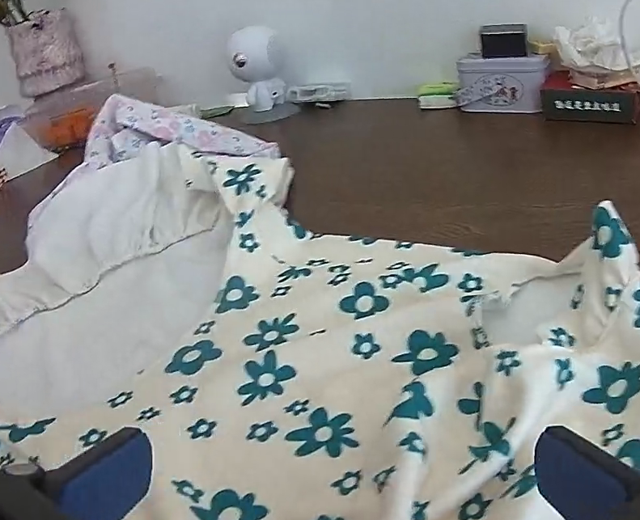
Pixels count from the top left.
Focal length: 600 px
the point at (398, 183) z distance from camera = 53.4 cm
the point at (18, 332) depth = 40.6 cm
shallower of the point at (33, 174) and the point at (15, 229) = the point at (15, 229)
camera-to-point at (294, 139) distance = 72.0 cm
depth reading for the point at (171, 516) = 23.0 cm
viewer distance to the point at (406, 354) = 31.0 cm
